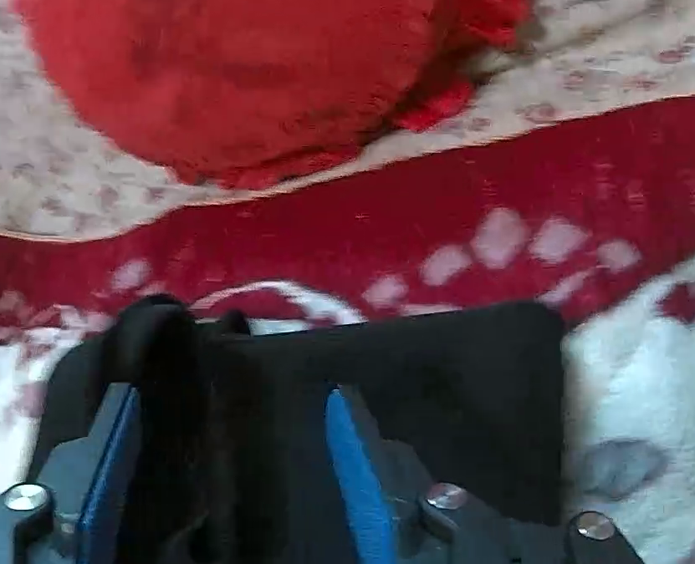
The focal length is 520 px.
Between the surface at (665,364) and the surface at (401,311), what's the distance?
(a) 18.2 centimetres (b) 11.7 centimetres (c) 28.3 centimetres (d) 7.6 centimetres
b
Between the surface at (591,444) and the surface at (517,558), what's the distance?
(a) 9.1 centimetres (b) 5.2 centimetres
a
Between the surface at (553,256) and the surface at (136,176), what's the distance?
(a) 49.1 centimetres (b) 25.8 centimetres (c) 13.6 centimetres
a
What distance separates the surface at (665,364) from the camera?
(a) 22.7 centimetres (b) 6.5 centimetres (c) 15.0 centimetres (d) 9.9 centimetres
c
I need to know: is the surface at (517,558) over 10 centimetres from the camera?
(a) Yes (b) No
b
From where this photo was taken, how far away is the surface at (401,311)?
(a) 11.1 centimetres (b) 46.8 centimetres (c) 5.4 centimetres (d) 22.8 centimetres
d
